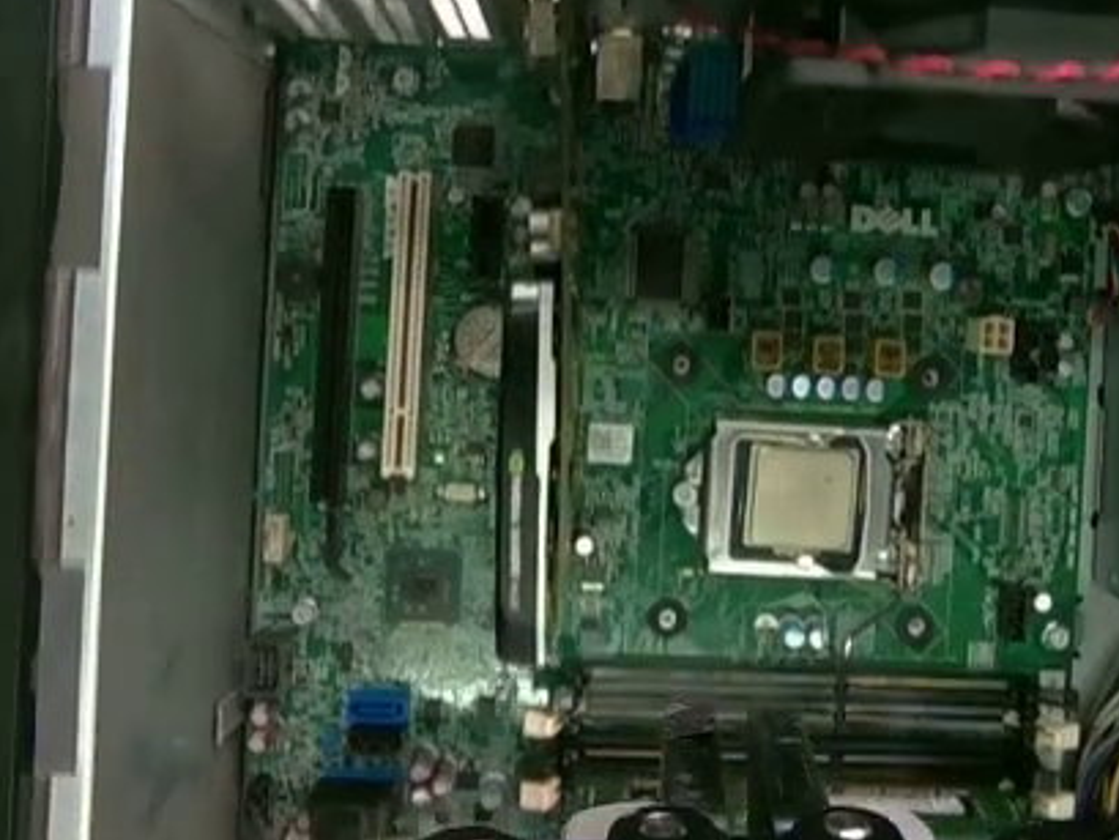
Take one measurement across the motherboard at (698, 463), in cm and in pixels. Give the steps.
Physical size ≈ 24.4 cm
Endpoints: (263, 454), (1086, 472)
Size in the image = √((1086 - 263)² + (472 - 454)²) = 823 px
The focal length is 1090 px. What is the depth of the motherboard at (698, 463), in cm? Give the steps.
Depth = focal length · physical size / size in the image = 1090 · 24.4 / 823 = 32.3 cm
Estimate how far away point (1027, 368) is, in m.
0.324
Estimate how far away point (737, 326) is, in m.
0.319
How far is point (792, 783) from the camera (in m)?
0.126
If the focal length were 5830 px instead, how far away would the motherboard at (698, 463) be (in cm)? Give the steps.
Depth = focal length · physical size / size in the image = 5830 · 24.4 / 823 = 172.8 cm
